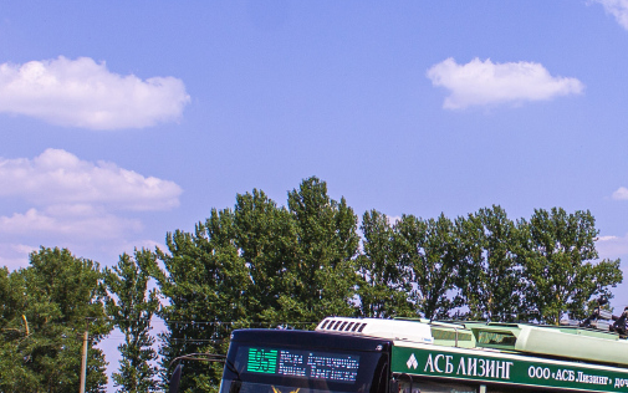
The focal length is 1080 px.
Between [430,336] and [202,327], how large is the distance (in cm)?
5260

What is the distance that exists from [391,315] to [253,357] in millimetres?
51680

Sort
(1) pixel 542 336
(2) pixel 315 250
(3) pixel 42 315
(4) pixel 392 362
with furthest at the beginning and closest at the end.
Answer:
(3) pixel 42 315
(2) pixel 315 250
(1) pixel 542 336
(4) pixel 392 362

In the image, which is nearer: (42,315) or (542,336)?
(542,336)

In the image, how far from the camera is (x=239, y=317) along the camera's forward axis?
63.5 m

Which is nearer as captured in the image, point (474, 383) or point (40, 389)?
point (474, 383)

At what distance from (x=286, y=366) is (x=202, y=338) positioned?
53580 mm

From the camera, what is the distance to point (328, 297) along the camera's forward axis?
204 ft

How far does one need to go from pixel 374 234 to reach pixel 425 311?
18.5 feet

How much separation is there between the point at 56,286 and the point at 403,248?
87.4 feet

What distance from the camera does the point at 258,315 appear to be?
6328 centimetres

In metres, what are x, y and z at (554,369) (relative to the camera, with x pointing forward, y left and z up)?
(13.38, -3.02, -2.20)

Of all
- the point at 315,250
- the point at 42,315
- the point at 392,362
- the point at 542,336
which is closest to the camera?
the point at 392,362

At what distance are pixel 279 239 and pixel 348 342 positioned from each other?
51.4m

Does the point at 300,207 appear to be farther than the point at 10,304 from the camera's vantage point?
No

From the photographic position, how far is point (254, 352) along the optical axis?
1256 cm

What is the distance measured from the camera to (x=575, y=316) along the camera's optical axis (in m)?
60.4

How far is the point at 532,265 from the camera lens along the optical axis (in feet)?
207

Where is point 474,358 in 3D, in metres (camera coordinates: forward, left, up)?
(12.56, -1.88, -1.91)

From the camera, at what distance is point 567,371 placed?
1352 centimetres

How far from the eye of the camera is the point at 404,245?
65902mm

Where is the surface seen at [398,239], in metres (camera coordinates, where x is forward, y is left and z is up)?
(66.00, -5.21, -2.66)

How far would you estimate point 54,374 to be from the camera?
73328mm
